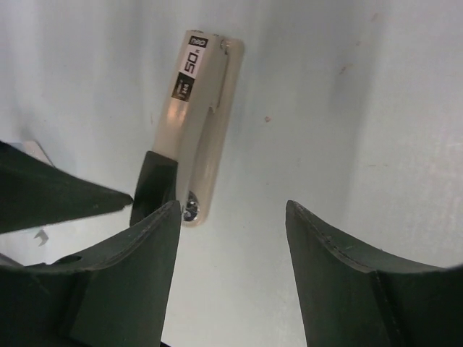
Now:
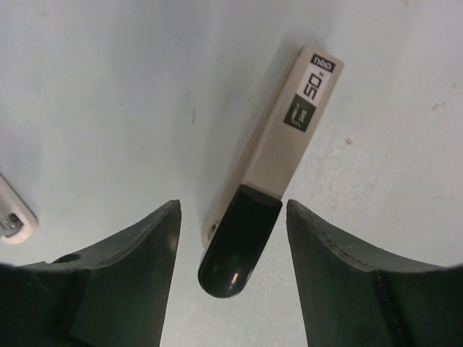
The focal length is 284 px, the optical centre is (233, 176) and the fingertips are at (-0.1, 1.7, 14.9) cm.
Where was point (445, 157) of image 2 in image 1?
[368, 121]
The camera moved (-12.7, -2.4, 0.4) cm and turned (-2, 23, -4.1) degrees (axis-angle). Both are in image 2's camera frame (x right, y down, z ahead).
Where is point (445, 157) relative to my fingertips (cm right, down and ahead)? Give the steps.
Match in image 1: (368, 121)
Lens distortion: small
Corrected for the turn = (368, 121) rotated by (2, -23, 4.1) degrees = (249, 122)
Disparity in x = 249 - 445 = -196 px
Pixels from centre = 249 - 233 = 16 px
Depth = (focal length × move right - pixels from centre × move ahead) / disparity = (284 × (-12.7) - 16 × 0.4) / (-196) = (-3606.8 - 6.4) / (-196) = -3613.2 / (-196) = 18.4 cm
Right of the camera ≈ 14.1 cm
Down from the camera ≈ -1.2 cm
Offset = (right, down, depth) - fingertips = (14.1, -1.2, 18.4) - (-0.1, 1.7, 14.9) = (14.2, -2.9, 3.5) cm
Between the fingers? no
